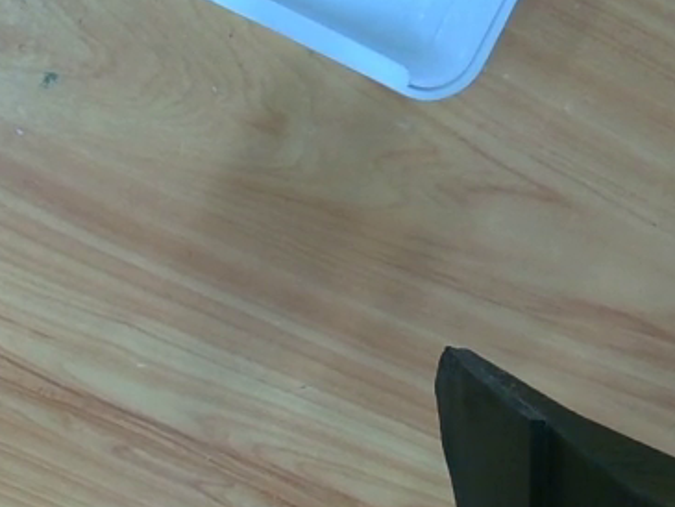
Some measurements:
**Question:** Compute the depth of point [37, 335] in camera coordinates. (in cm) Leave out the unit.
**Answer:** 23.6

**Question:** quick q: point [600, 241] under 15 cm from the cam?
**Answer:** nope

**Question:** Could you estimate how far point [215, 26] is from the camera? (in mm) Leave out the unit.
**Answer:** 208

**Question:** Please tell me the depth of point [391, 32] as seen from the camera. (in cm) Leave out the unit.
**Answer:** 20.8

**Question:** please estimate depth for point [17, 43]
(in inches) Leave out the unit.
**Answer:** 8.1

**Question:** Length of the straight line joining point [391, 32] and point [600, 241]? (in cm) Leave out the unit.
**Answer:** 8.5

